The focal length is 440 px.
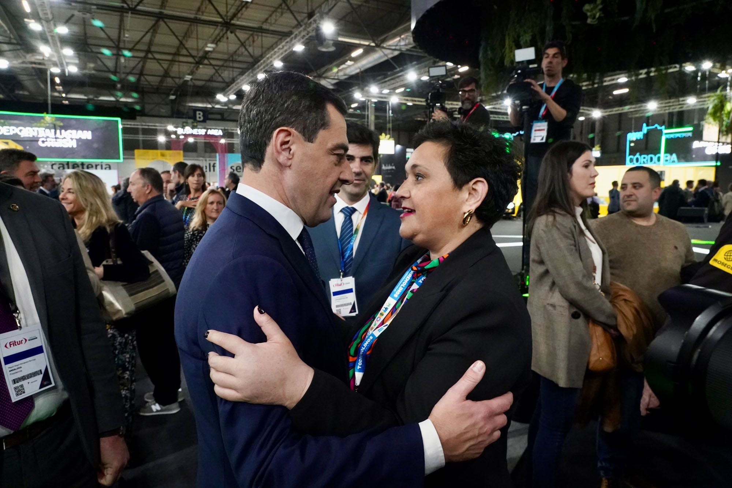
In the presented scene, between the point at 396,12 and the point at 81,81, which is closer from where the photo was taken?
the point at 396,12

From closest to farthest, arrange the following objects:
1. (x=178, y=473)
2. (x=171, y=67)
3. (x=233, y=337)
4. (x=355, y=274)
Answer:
(x=233, y=337) → (x=355, y=274) → (x=178, y=473) → (x=171, y=67)

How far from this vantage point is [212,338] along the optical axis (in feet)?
2.57

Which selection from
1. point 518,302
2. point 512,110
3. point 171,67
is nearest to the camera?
point 518,302

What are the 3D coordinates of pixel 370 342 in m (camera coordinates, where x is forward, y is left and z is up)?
(1.22, -0.01, -0.27)

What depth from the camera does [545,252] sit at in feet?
6.57

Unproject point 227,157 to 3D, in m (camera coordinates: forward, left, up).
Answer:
(19.75, 6.19, 3.84)

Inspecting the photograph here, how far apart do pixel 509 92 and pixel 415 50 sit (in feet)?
33.6

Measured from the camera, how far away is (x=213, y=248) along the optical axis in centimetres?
91

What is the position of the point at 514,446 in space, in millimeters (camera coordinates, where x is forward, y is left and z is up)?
(2795, -934, -1277)

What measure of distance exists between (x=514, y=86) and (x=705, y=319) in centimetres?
250

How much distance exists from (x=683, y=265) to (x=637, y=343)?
687 millimetres

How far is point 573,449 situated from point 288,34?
12.6m

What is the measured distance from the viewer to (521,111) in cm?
310

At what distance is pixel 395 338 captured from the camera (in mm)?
1073

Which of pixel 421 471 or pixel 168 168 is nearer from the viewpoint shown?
pixel 421 471

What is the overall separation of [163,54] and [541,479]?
16.3 m

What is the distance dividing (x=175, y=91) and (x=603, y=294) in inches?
839

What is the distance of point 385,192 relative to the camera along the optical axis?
13289mm

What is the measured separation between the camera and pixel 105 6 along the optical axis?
9633 mm

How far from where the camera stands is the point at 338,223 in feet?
7.63

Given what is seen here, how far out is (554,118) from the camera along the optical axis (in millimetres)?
2994

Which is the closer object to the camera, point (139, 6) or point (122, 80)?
point (139, 6)
